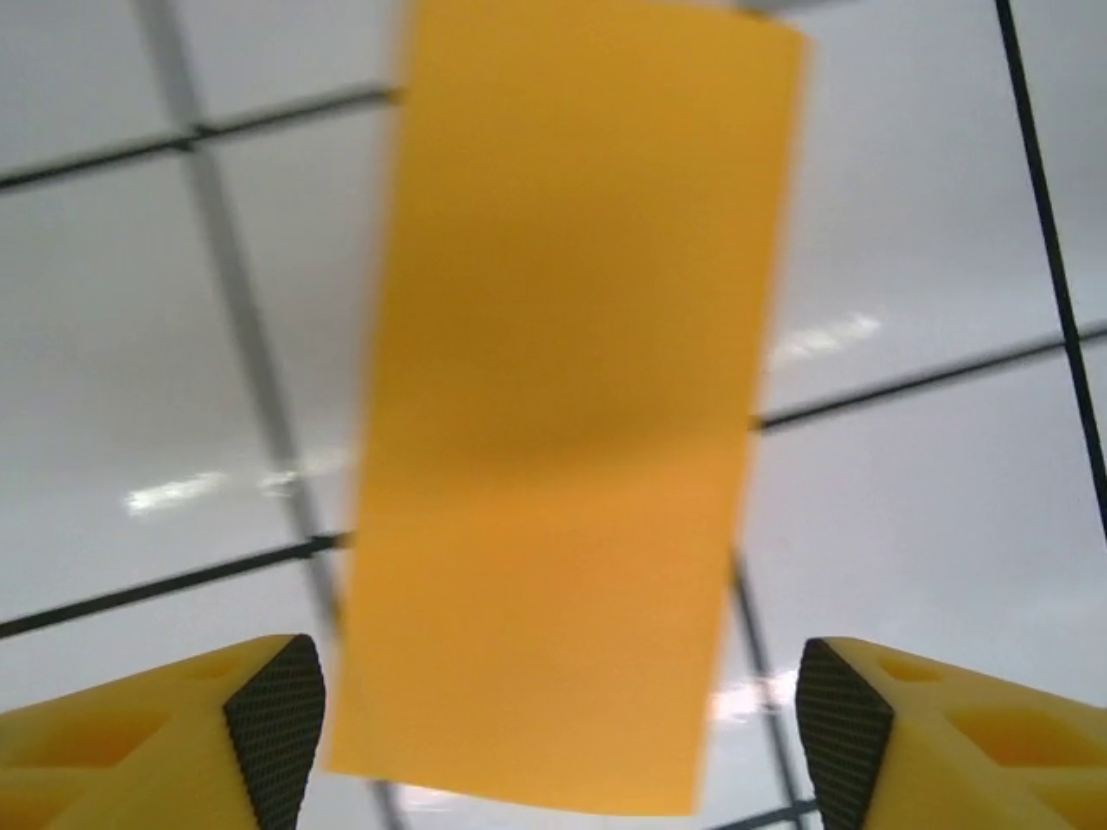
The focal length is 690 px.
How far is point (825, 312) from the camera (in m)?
0.17
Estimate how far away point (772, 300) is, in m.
0.17
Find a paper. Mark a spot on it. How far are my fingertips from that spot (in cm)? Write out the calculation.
Where the fingertips would meet: pixel (560, 668), depth ≈ 9.4 cm
Paper: pixel (590, 203), depth ≈ 16.5 cm
Ahead = object depth − fingertip depth = 16.5 − 9.4 = 7.1 cm
Right of the fingertips ≈ 0.8 cm
Down from the fingertips ≈ -8.6 cm
Distance = √(ahead² + right² + down²) = √(7.1² + 0.8² + (-8.6)²) = 11.2 cm
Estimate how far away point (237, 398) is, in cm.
16.3
